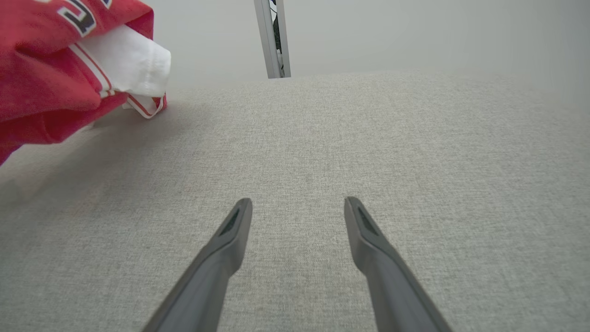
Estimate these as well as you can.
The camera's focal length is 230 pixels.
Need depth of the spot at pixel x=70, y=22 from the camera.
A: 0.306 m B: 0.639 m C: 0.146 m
C
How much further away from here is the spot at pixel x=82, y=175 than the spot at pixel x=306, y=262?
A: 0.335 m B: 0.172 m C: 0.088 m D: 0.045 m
C
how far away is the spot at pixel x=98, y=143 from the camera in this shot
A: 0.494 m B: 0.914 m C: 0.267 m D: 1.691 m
C
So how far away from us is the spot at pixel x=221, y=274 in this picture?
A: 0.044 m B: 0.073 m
B
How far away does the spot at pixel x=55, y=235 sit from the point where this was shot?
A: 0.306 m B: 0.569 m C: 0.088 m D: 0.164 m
D
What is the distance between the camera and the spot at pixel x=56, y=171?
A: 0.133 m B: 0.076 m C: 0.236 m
C
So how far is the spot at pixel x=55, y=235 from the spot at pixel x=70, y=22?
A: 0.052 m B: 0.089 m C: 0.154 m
C
